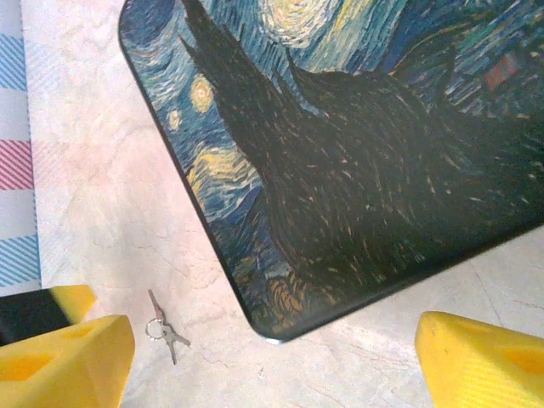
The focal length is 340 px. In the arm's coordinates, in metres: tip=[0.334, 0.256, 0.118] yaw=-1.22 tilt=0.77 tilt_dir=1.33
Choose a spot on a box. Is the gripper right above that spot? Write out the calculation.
Box: at (357, 153)
Where the gripper would land: (312, 309)
Offset right in the picture ≈ 0.016 m
Offset up in the picture ≈ 0.049 m
Picture right, in the arm's axes = (cos(yaw), sin(yaw)) = (cos(-1.22), sin(-1.22)) = (0.344, -0.939)
Picture up, in the arm's axes = (-sin(yaw), cos(yaw)) = (0.939, 0.344)
Move = offset right × picture right + offset up × picture up = 0.016 × (0.344, -0.939) + 0.049 × (0.939, 0.344) = (0.052, 0.002) m
Target = tip + move = (0.334, 0.256) + (0.052, 0.002) = (0.386, 0.258) m
Distance to move = √(0.052² + 0.002²) = 0.052 m
Lined up (within 0.02 m)? 0.052 ≥ 0.02, so no
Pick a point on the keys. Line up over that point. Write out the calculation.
Keys: at (162, 326)
Where the gripper would land: (312, 309)
Offset right in the picture ≈ -0.233 m
Offset up in the picture ≈ -0.100 m
Picture right, in the arm's axes = (cos(yaw), sin(yaw)) = (cos(-1.22), sin(-1.22)) = (0.344, -0.939)
Picture up, in the arm's axes = (-sin(yaw), cos(yaw)) = (0.939, 0.344)
Move = offset right × picture right + offset up × picture up = -0.233 × (0.344, -0.939) + (-0.100) × (0.939, 0.344) = (-0.174, 0.184) m
Target = tip + move = (0.334, 0.256) + (-0.174, 0.184) = (0.160, 0.440) m
Distance to move = √((-0.174)² + 0.184²) = 0.253 m
Lined up before the move (within 0.02 m)? 0.253 ≥ 0.02, so no
